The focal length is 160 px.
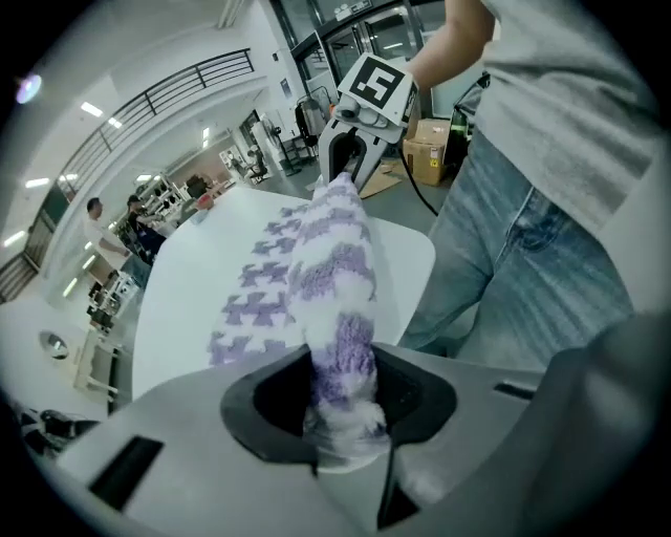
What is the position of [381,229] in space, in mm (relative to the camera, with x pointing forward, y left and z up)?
(257, -74, 66)

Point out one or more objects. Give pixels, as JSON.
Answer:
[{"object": "towel", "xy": [315, 262]}]

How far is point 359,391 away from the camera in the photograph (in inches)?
2.60

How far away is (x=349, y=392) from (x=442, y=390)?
44mm

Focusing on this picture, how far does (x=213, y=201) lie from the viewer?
69.0 cm

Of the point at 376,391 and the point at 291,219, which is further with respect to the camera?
the point at 291,219

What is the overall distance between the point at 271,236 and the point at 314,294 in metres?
0.241

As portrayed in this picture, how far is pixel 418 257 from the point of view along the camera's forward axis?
0.673 feet

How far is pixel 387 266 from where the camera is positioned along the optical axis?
207 millimetres

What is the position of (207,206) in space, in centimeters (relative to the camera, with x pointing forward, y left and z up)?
(66.0, 67.8, 32.5)

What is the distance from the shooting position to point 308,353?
0.081 metres

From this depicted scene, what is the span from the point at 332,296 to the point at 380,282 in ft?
0.366

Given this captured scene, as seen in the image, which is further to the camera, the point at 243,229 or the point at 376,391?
the point at 243,229

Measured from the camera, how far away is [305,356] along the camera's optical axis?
0.078 meters

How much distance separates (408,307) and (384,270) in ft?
0.196

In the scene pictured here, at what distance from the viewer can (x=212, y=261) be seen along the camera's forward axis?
310mm

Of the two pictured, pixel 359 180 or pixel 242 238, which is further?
pixel 242 238

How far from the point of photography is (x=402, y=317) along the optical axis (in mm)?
160
